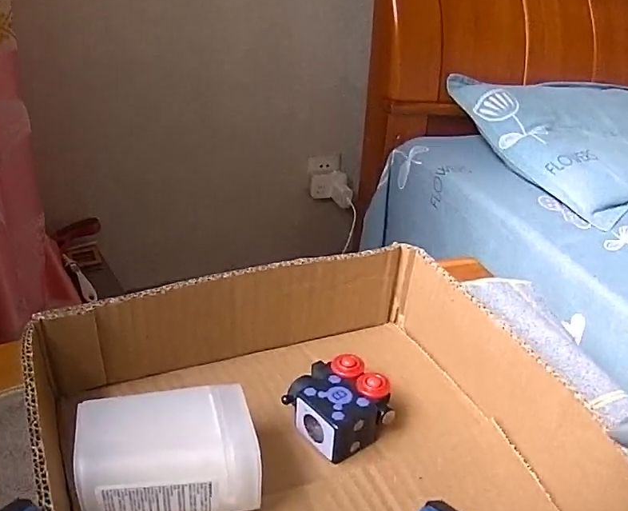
At which pixel can you see the white plastic container, and how far away, in m? (165, 457), 0.242 m
Is the gap between the camera and the cardboard box at pixel (533, 436) smaller than 0.16 m? No.
Which is the more faraway one, the spot at pixel (484, 381) or the spot at pixel (246, 62)? That's the spot at pixel (246, 62).
